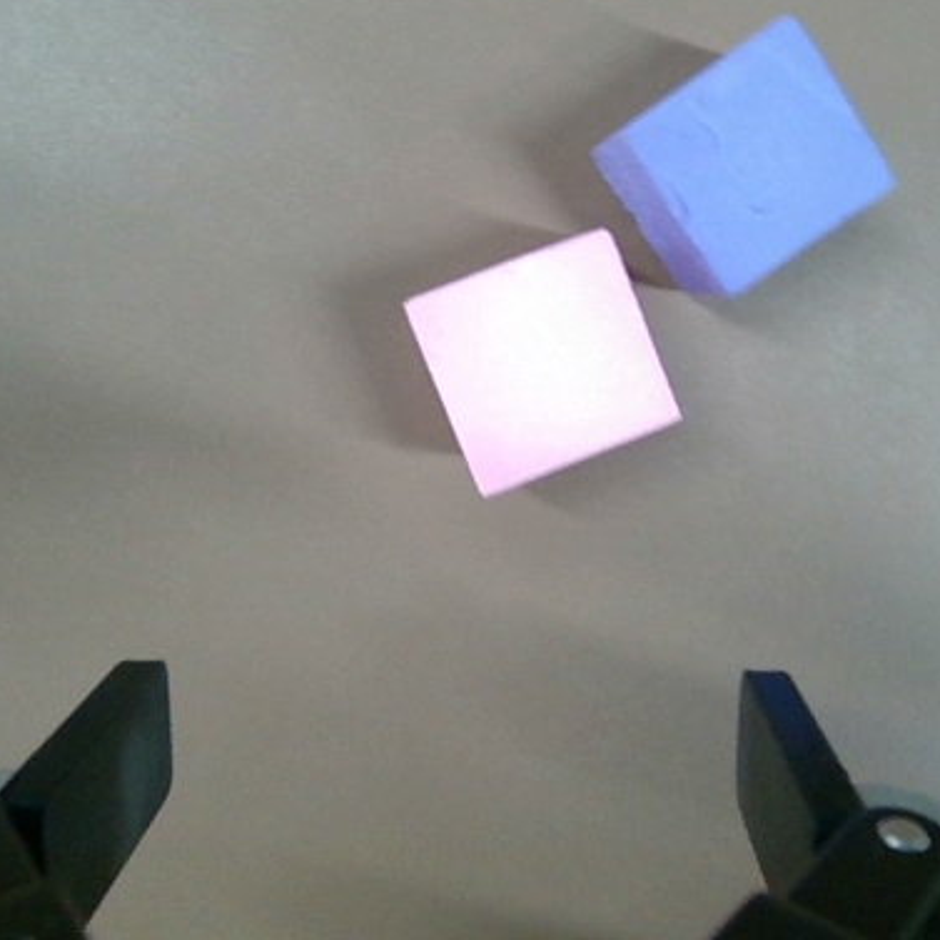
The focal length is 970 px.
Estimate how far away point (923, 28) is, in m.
0.337
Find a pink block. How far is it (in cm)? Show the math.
Pixel: (539, 352)
Edges: (444, 400), (643, 321)
Size in the image = sqrt((643 - 444)**2 + (400 - 321)**2) = 214 px
Real size ~ 6.0 cm
Depth = focal length * real size / size in the image = 970 * 6.0 / 214 = 27.2 cm
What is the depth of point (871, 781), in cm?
35.7
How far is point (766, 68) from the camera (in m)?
0.272
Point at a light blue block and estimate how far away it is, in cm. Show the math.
Pixel: (754, 155)
Edges: (691, 84), (803, 249)
Size in the image = sqrt((803 - 691)**2 + (249 - 84)**2) = 199 px
Real size ~ 5.7 cm
Depth = focal length * real size / size in the image = 970 * 5.7 / 199 = 27.8 cm
